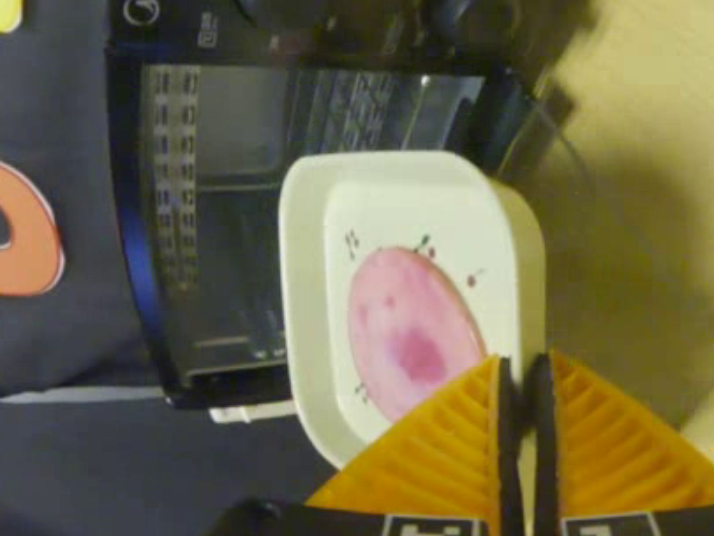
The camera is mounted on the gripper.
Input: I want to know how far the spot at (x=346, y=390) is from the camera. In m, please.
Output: 0.269 m
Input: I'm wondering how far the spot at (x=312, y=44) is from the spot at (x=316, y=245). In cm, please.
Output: 10.7 cm
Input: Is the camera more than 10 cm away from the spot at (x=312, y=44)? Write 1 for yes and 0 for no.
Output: 1
